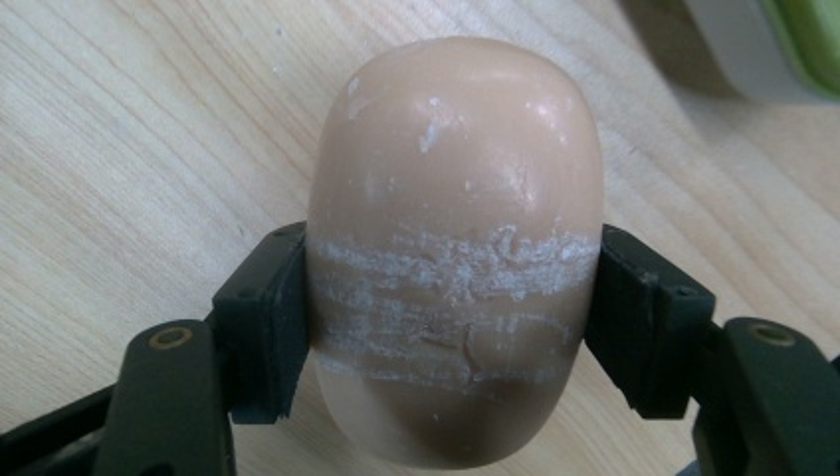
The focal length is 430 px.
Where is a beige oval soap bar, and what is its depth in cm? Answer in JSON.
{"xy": [452, 231], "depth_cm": 7.0}
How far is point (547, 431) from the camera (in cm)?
14.9
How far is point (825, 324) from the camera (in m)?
0.14
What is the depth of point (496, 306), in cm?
7.4
